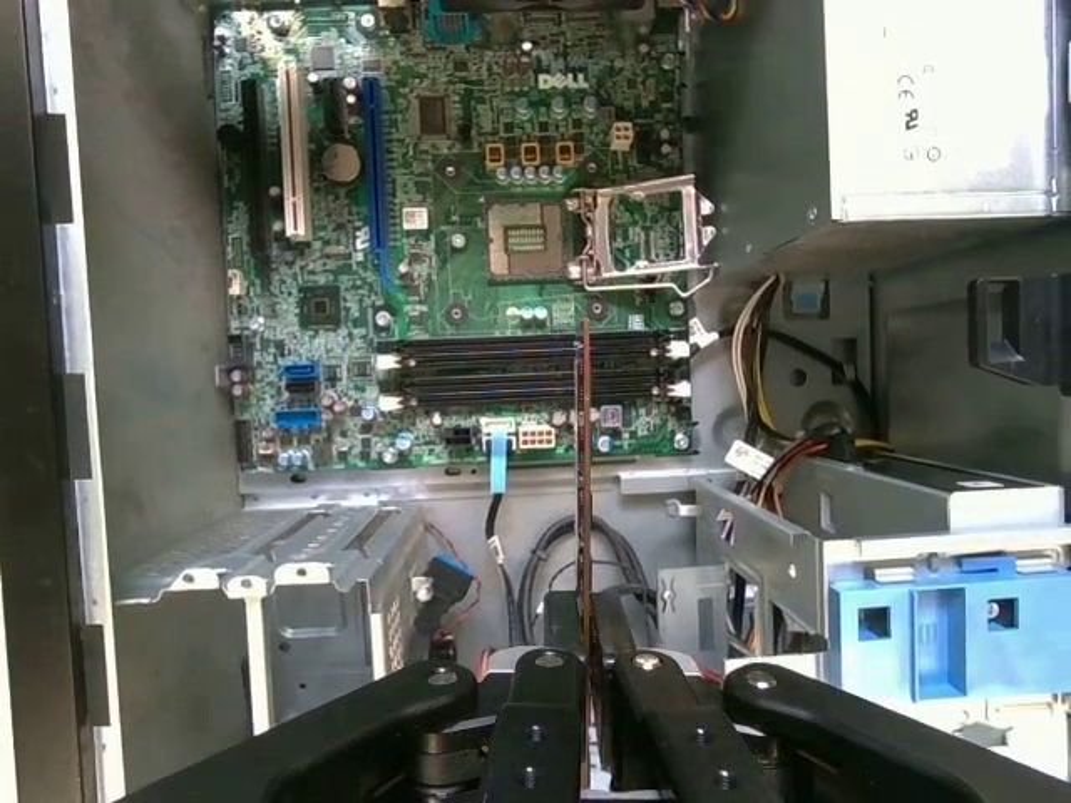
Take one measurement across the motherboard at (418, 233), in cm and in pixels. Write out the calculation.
Actual size ≈ 24.4 cm
Opposite edges: (227, 238), (688, 228)
Size in pixels = √((688 - 227)² + (238 - 228)²) = 461 px
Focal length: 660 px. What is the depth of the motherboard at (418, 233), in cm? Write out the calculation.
Distance from the camera = focal length · actual size / size in pixels = 660 · 24.4 / 461 = 34.9 cm
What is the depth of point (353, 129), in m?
0.345
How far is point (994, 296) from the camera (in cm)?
22.4
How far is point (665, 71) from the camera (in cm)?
35.2
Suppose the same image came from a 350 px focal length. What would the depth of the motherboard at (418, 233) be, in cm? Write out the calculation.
Distance from the camera = focal length · actual size / size in pixels = 350 · 24.4 / 461 = 18.5 cm
